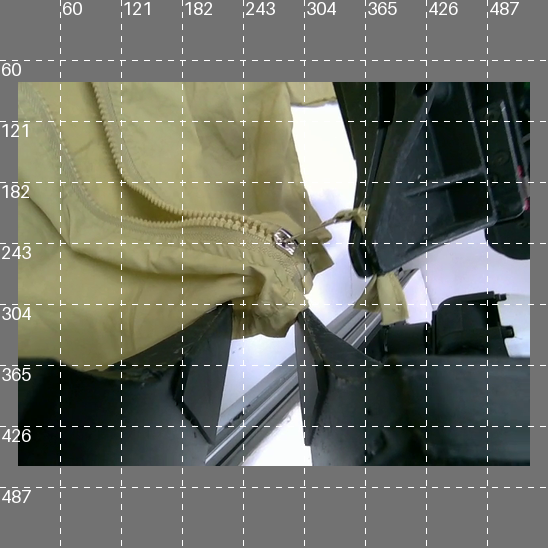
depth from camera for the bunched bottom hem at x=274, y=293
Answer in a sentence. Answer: The distance between the lens and the bunched bottom hem at x=274, y=293 is 12.8 centimetres.
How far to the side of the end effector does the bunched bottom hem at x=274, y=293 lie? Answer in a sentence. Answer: The horizontal offset in the image from the tool tip to the bunched bottom hem at x=274, y=293 is 0.6 centimetres to the right.
